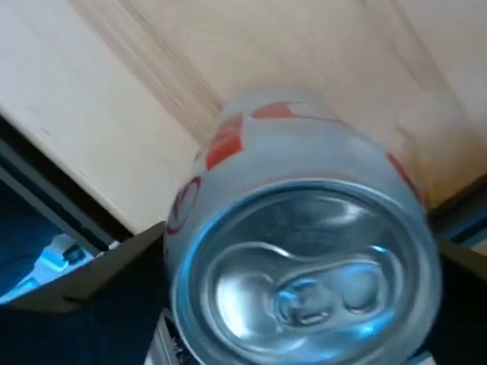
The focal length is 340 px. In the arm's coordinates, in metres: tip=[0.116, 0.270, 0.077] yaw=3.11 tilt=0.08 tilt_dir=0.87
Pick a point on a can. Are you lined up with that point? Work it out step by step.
Can: pixel (302, 256)
Spot straight below the gripper: (289, 236)
Offset right in the image ≈ 0.001 m
Offset up in the image ≈ 0.020 m (measured in the arm's xy plane; from this camera angle, the point appears below the landing spot)
Image right, in the arm's axes = (cos(yaw), sin(yaw)) = (cos(3.11), sin(3.11)) = (-1.000, 0.032)
Image up, in the arm's axes = (-sin(yaw), cos(yaw)) = (-0.032, -1.000)
Move = offset right · image right + offset up · image up = 0.001 · (-1.000, 0.032) + 0.020 · (-0.032, -1.000) = (-0.002, -0.020) m
New position = tip + move = (0.116, 0.270) + (-0.002, -0.020) = (0.114, 0.250) m
Distance to move = √((-0.002)² + (-0.020)²) = 0.02010 m
Lined up (within 0.02 m)? 0.02010 ≥ 0.02, so no
